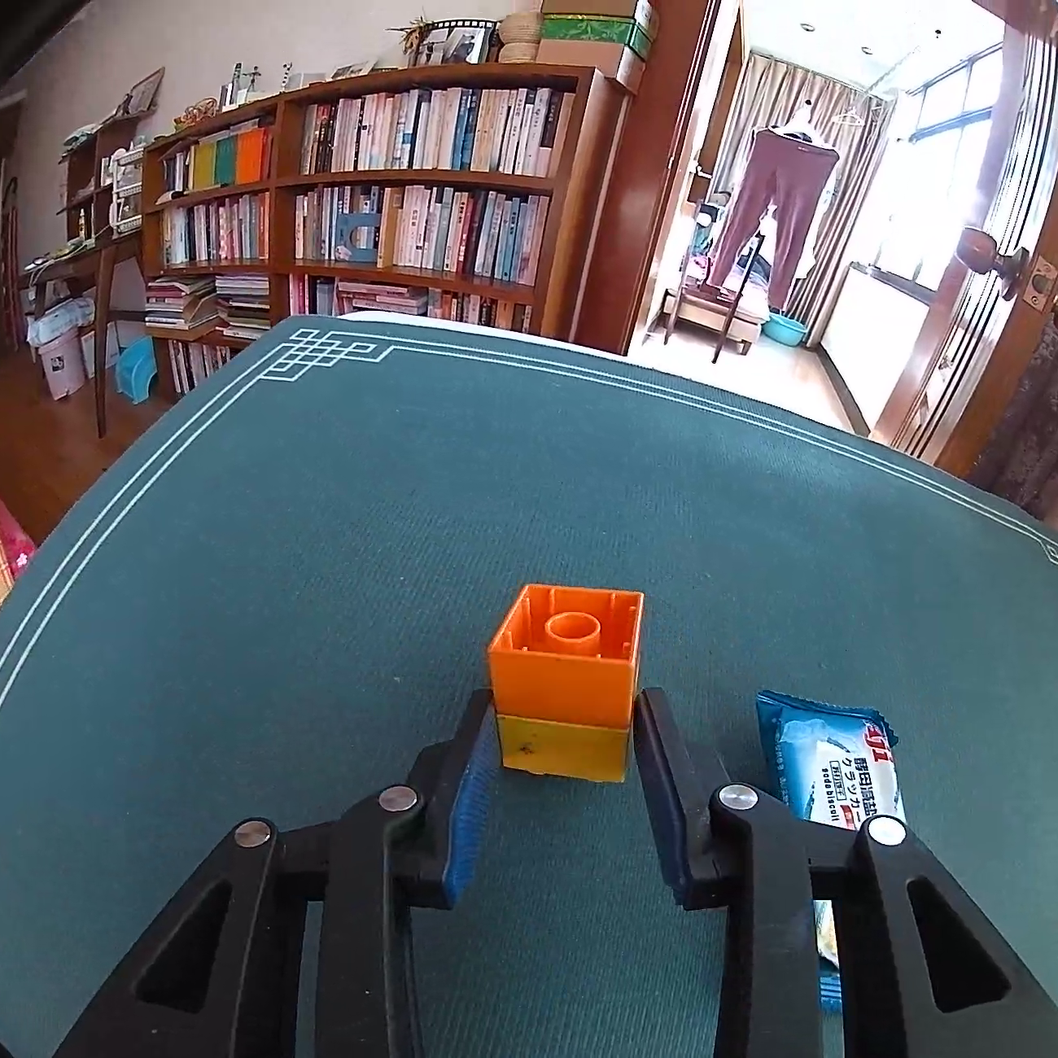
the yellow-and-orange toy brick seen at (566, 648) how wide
0.033 m wide.

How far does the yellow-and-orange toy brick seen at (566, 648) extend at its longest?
I'd say 0.049 m.

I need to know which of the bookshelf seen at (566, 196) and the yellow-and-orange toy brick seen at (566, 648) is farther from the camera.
The bookshelf, it's more distant.

